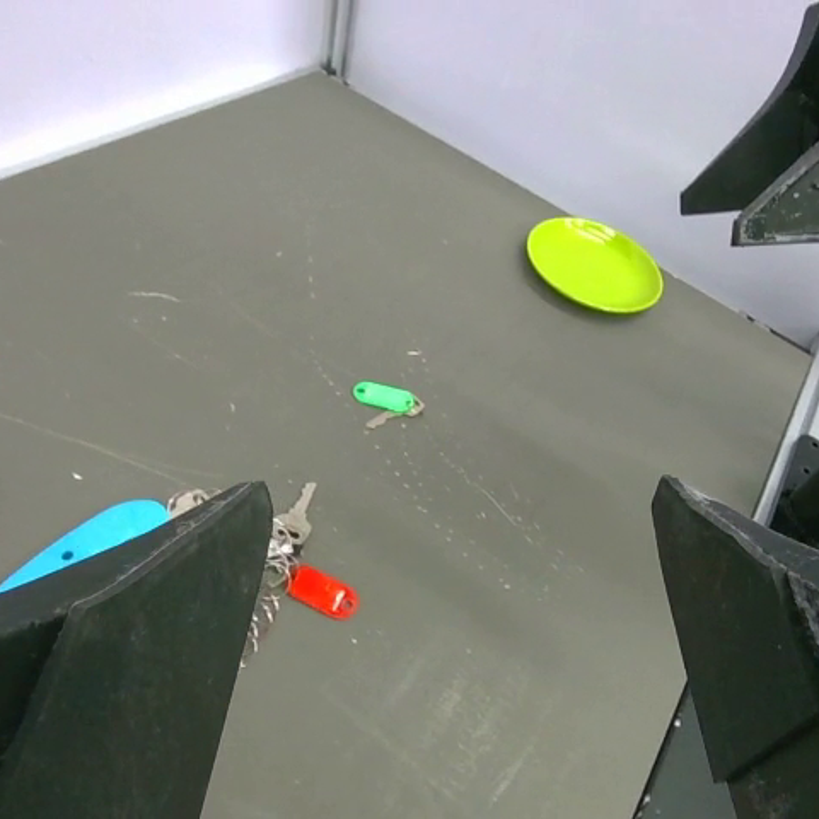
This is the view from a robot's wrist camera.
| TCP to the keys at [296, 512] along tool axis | 0.157 meters. |
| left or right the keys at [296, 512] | Left. |
